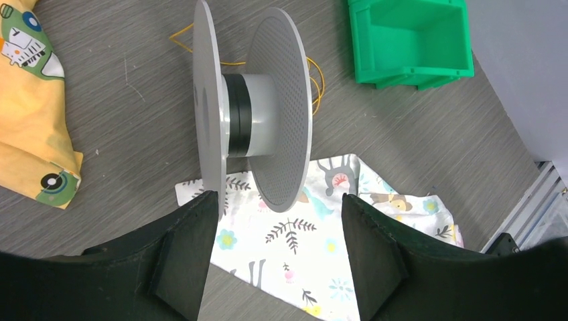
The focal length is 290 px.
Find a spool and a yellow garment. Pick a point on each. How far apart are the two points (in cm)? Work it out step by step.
Spool: pixel (253, 105), depth ≈ 25.2 cm
Yellow garment: pixel (40, 162), depth ≈ 29.4 cm
Gap across the image ≈ 22.9 cm
Depth gap = 29.4 − 25.2 = 4.2 cm
Straight-line distance = √(gap across the image² + depth gap²) = √(22.9² + 4.2²) = 23.3 cm
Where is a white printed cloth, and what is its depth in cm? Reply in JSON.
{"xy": [280, 250], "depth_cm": 39.0}
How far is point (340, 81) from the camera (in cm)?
45.1
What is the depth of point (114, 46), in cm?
34.4
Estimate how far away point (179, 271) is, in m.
0.09
